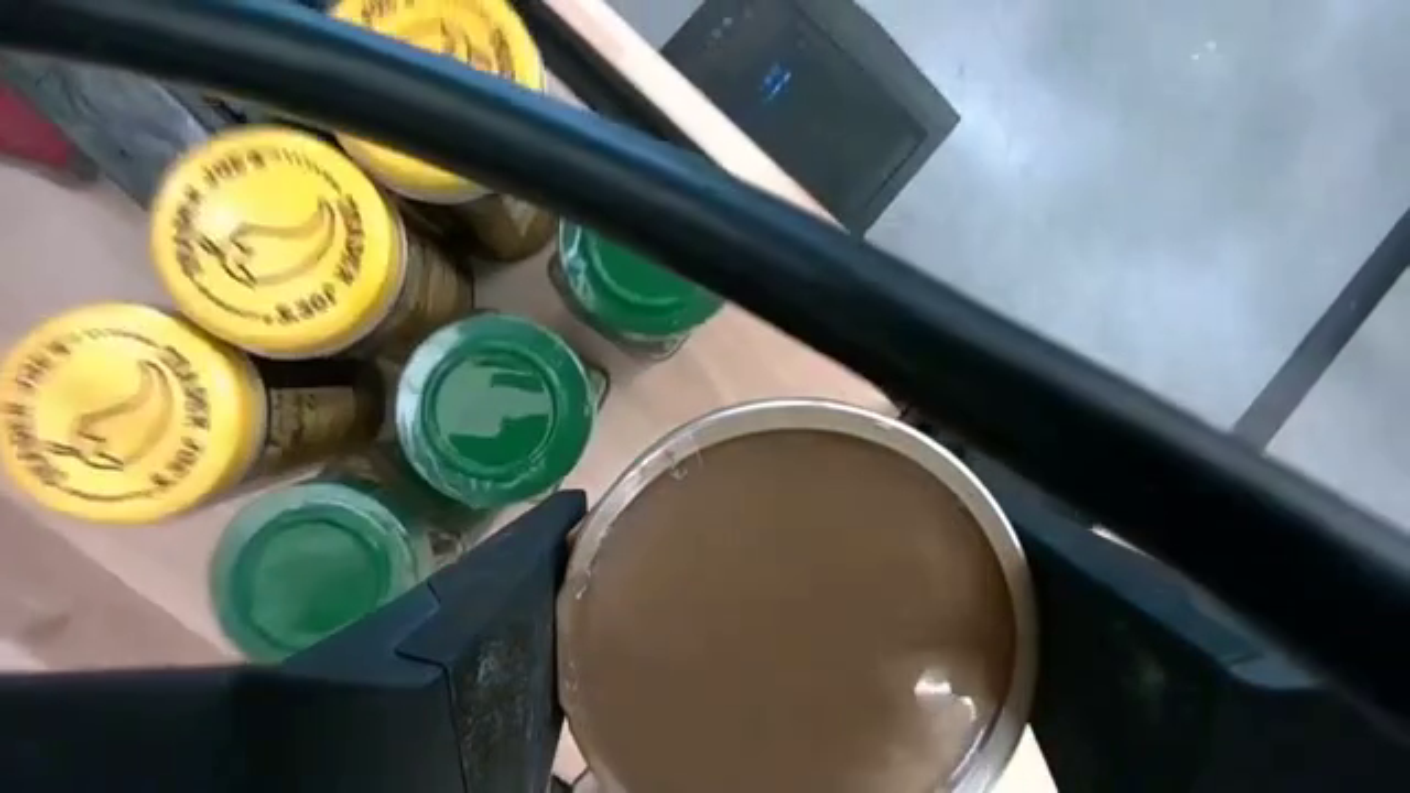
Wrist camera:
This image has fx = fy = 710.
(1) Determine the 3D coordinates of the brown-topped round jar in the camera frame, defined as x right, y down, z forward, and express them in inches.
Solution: (0.4, 0.9, 3.4)
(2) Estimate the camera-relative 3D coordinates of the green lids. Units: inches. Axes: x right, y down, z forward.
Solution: (-2.1, 0.1, 6.4)
